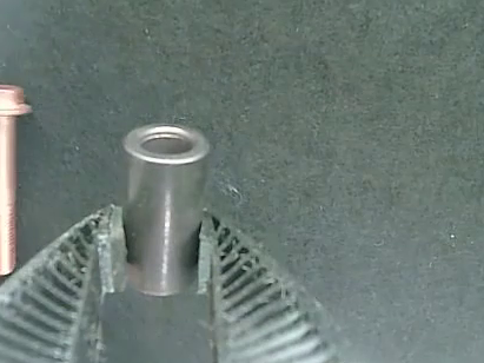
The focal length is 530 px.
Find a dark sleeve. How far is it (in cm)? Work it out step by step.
Position in the image: (165, 204)
Endpoints: (125, 209), (201, 209)
Span in pixels = 201 - 125 = 76 px
Actual span ≈ 1.8 cm
Distance = focal length × actual span / span in pixels = 530 × 1.8 / 76 = 12.6 cm
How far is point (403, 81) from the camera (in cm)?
22.0
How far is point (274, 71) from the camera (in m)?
0.220
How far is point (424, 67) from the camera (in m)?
0.220
